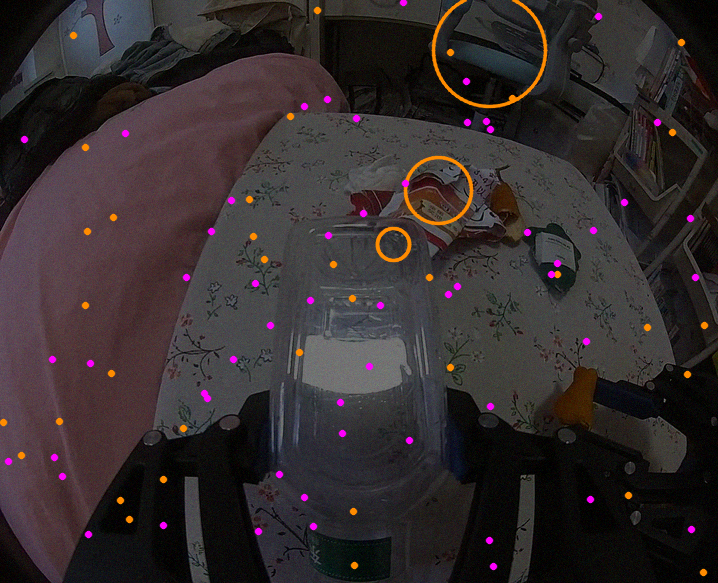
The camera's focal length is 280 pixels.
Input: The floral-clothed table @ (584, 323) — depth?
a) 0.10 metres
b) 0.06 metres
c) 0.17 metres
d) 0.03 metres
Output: c
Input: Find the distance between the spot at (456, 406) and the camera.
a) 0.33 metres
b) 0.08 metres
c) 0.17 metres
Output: b
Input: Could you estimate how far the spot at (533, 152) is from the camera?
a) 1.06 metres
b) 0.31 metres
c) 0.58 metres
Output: b
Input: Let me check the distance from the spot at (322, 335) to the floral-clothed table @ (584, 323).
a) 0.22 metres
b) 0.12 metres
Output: a
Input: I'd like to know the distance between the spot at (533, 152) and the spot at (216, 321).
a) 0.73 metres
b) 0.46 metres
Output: b
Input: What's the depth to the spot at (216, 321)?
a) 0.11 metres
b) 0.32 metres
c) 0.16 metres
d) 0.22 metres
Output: c
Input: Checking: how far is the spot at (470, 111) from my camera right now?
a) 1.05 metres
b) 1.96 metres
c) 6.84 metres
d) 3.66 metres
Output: a
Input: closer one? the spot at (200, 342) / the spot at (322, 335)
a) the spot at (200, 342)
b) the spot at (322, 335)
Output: b
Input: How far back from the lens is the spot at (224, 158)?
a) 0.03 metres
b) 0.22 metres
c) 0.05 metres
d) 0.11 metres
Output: b
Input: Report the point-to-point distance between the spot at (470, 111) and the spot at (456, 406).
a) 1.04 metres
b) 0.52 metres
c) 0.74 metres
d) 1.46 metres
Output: d
